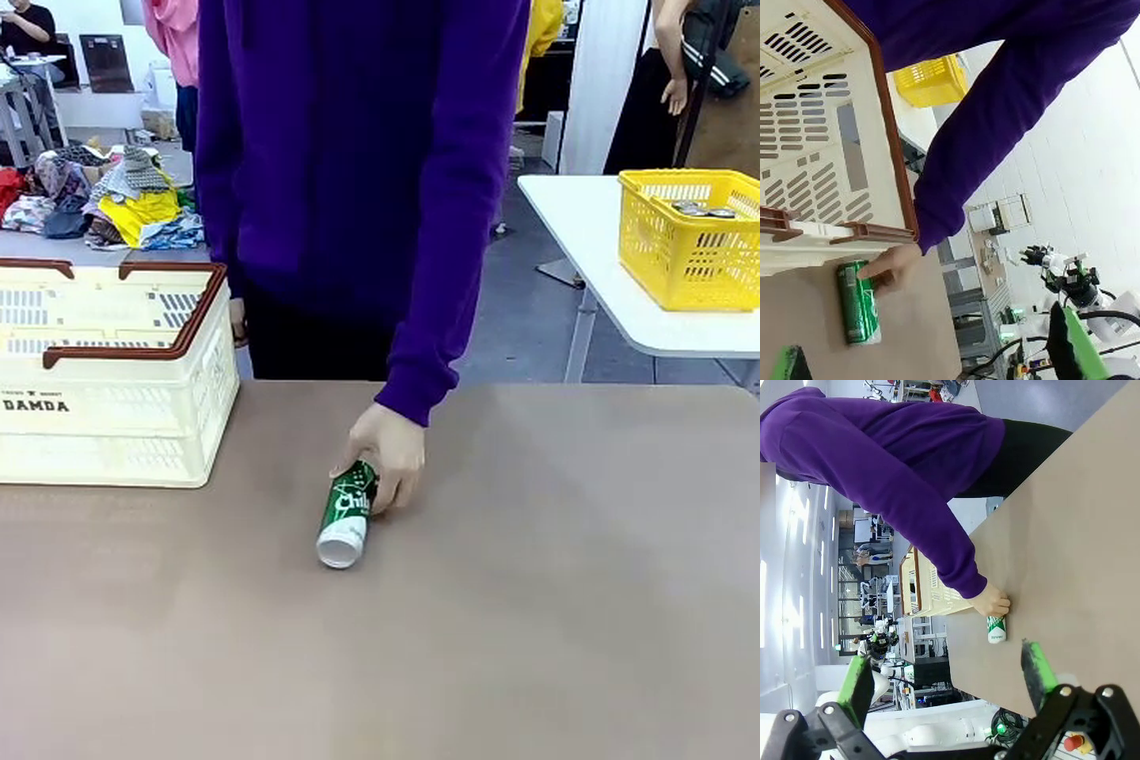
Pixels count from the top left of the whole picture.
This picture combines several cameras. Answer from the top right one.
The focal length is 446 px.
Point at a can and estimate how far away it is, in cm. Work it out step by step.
Position in the image: (856, 301)
Edges: (841, 305), (874, 300)
Span in pixels = sqrt((874 - 841)^2 + (305 - 300)^2) = 33 px
Actual span ≈ 5.5 cm
Distance = focal length * actual span / span in pixels = 446 * 5.5 / 33 = 74.3 cm
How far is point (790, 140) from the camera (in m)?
0.537
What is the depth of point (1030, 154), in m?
4.276
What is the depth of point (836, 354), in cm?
64.7
